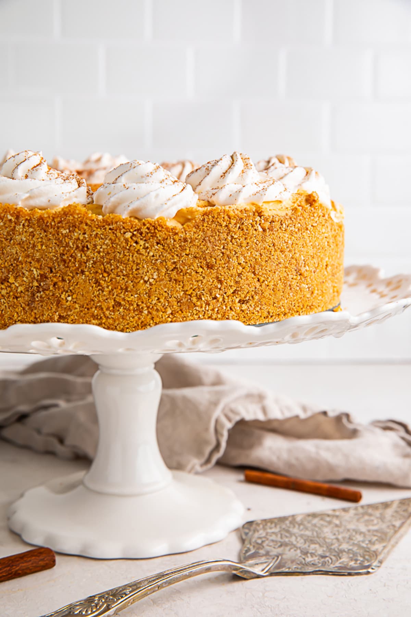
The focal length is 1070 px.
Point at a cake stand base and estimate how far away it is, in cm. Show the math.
Pixel: (125, 518)
Opposite edges: (9, 521), (242, 512)
Apparent size = sqrt((242 - 9)^2 + (521 - 512)^2) = 233 px
Actual size ≈ 12.5 cm
Distance from the camera = focal length * actual size / apparent size = 1070 * 12.5 / 233 = 57.4 cm
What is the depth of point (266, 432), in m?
0.67
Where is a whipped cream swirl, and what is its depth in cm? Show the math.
Pixel: (234, 182)
Opposite edges: (187, 176), (288, 192)
Apparent size = sqrt((288 - 187)^2 + (192 - 176)^2) = 102 px
Actual size ≈ 5.1 cm
Distance from the camera = focal length * actual size / apparent size = 1070 * 5.1 / 102 = 53.5 cm
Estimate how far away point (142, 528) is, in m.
0.56
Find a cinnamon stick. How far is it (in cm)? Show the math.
Pixel: (302, 485)
Opposite edges: (244, 474), (361, 496)
Apparent size = sqrt((361 - 244)^2 + (496 - 474)^2) = 119 px
Actual size ≈ 7.0 cm
Distance from the camera = focal length * actual size / apparent size = 1070 * 7.0 / 119 = 62.9 cm
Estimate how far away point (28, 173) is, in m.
0.53
